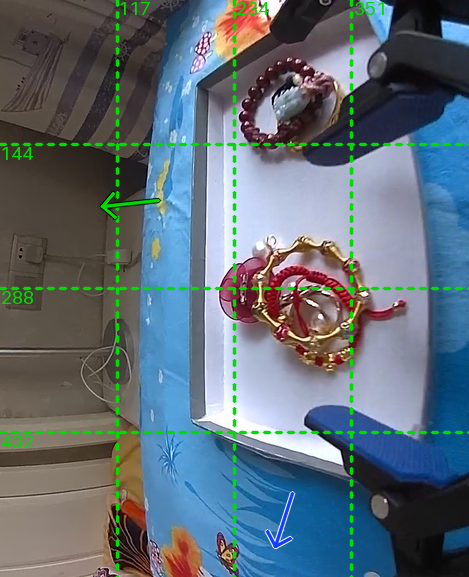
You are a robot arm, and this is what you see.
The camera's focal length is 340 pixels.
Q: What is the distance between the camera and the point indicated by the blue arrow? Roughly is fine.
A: approx. 212 mm
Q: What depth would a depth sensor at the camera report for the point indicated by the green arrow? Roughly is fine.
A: approx. 851 mm
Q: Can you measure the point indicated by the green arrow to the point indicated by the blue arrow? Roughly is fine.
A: approx. 854 mm
